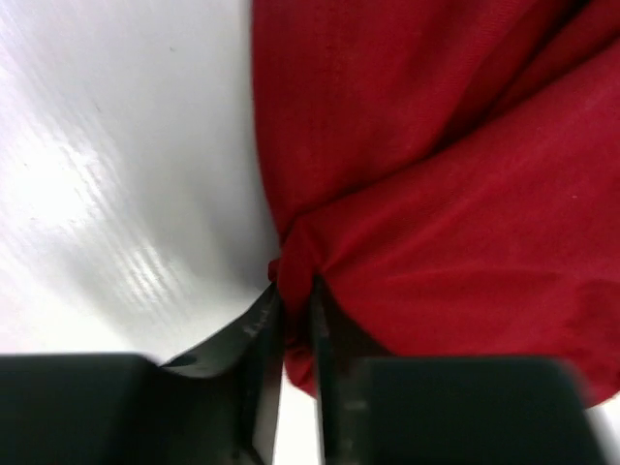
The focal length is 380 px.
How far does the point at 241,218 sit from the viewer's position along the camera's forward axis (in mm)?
132

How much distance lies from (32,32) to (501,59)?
5.17 inches

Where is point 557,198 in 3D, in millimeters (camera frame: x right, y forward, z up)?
(98, 151, 15)

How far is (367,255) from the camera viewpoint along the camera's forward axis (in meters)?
0.140

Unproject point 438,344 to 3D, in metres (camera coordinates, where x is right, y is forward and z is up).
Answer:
(0.062, 0.186, -0.053)

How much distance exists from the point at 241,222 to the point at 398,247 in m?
0.057

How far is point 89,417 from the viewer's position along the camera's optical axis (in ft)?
0.101

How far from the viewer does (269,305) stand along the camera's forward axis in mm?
112

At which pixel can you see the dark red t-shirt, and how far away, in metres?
[436,185], 0.131 metres

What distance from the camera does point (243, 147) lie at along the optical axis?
120mm

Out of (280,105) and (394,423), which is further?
(280,105)

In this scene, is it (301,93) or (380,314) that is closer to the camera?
(301,93)

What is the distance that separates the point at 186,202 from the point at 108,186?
0.023 metres

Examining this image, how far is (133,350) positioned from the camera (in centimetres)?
14.5

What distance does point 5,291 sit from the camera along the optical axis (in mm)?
119

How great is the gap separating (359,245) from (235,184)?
0.048 m

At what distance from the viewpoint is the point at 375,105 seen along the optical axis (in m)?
0.117

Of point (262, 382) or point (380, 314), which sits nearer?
point (262, 382)
